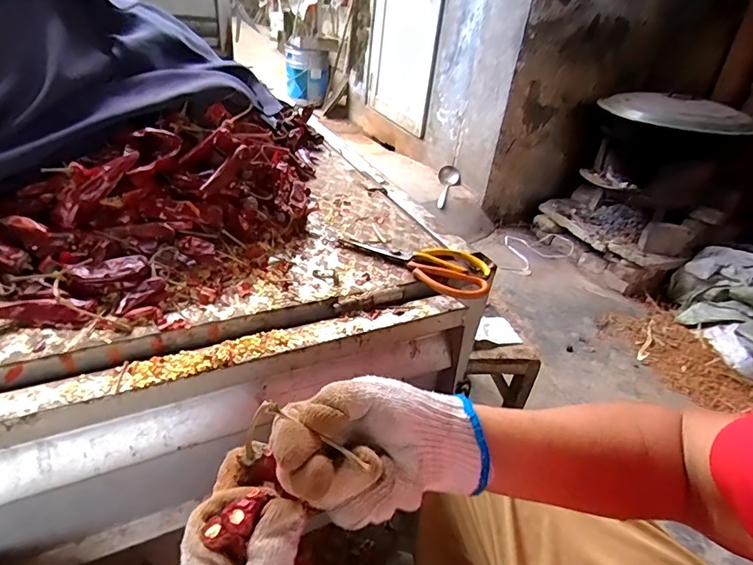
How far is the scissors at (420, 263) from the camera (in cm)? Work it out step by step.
Edges: (337, 242), (491, 280)
True size across the line of sight ≈ 21.9 cm
Size in pixels = √((491 - 337)² + (280 - 242)²) = 159 px
Focal length ≈ 460 px
Depth = focal length × true size / size in pixels = 460 × 21.9 / 159 = 63.4 cm
